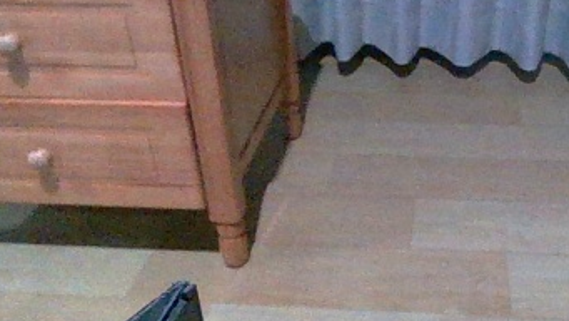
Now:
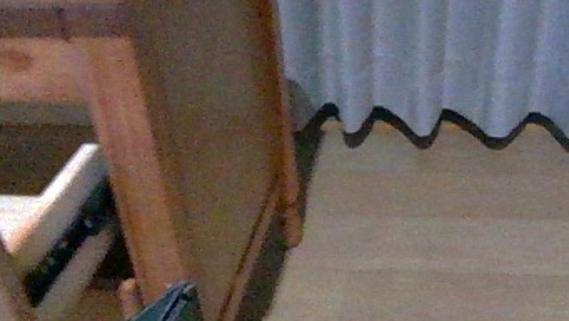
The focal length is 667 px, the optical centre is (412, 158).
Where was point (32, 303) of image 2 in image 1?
moved
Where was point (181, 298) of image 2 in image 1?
on the gripper
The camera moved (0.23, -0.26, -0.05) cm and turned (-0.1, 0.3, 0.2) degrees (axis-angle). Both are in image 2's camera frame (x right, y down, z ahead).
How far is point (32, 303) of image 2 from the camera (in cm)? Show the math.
Same point in image 1: it moved, so can't triangulate
Depth ~ 41.6 cm
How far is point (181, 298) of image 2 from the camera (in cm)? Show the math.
Same point in image 1: it moves with the camera, so can't triangulate
Depth ~ 9.4 cm
